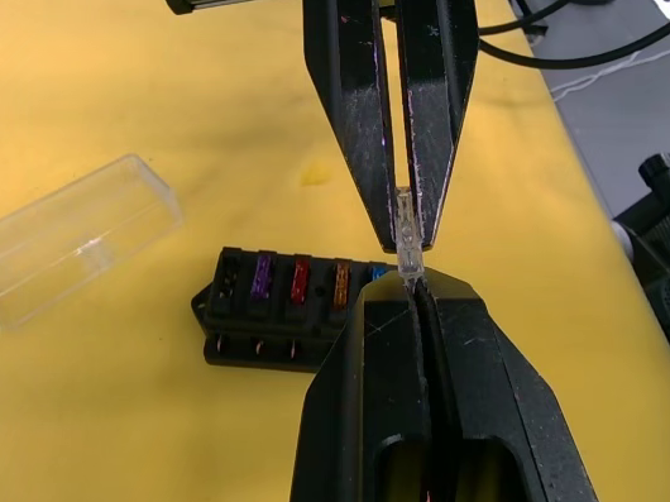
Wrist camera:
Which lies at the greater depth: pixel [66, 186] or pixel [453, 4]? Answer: Pixel [66, 186]
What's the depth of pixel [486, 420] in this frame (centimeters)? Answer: ~6.0 centimetres
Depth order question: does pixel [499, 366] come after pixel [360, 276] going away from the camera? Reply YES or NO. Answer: NO
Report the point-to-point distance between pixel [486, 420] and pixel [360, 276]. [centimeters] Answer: ~15.0 centimetres
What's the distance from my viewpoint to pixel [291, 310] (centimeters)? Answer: ~19.7 centimetres
